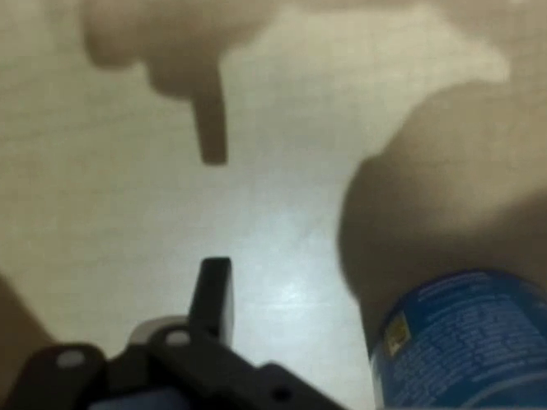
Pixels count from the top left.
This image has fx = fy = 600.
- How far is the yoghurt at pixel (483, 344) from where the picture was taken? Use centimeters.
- Depth: 16.8 centimeters.
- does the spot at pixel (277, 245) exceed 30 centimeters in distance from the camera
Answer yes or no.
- no
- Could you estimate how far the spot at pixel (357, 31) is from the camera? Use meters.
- It's roughly 0.182 meters from the lens.
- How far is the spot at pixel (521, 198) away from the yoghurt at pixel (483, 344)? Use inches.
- ~2.3 inches
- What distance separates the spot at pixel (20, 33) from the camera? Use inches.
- 7.1 inches or so.
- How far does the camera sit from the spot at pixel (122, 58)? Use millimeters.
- Maybe 183 millimeters.
